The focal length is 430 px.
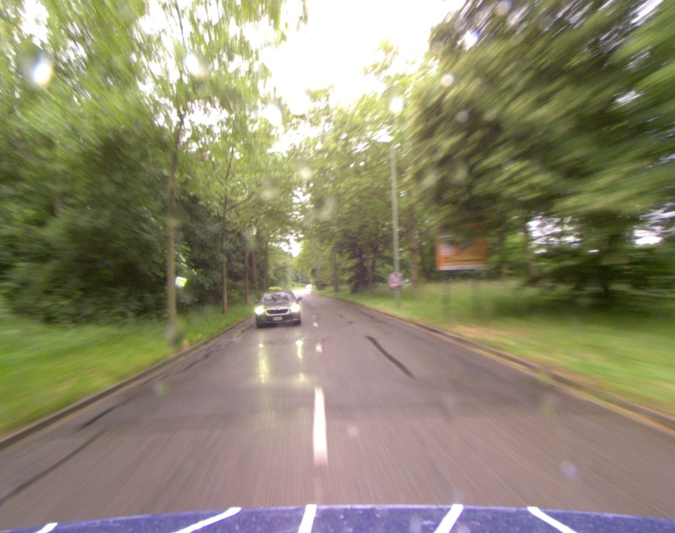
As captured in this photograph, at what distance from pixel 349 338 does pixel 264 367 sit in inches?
210

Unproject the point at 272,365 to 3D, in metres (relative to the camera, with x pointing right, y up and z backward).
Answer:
(-1.42, -2.15, -9.17)

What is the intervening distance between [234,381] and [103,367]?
2944mm

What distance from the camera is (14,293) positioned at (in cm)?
1443

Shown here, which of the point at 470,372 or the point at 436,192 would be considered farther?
the point at 436,192

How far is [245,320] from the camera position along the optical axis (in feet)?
71.9

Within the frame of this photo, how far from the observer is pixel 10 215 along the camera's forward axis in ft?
51.6

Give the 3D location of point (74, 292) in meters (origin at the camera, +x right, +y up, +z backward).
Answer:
(-9.03, -0.92, -14.29)

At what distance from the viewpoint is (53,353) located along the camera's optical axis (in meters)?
9.86

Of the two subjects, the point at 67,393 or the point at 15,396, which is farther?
the point at 67,393

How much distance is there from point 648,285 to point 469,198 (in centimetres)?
519

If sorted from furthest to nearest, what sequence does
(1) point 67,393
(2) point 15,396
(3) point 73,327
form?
(3) point 73,327 → (1) point 67,393 → (2) point 15,396

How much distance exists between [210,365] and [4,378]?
156 inches

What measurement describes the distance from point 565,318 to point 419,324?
495cm

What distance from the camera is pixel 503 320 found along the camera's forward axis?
14.3 m

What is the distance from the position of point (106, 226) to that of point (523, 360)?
12744 mm

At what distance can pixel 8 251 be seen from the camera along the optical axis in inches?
653

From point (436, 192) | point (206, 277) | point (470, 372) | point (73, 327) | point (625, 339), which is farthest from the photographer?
point (206, 277)

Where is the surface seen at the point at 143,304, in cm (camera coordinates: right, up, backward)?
(-872, -175, -1886)

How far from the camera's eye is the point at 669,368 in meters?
6.75

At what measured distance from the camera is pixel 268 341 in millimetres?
13569

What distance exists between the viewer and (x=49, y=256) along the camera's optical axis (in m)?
16.2
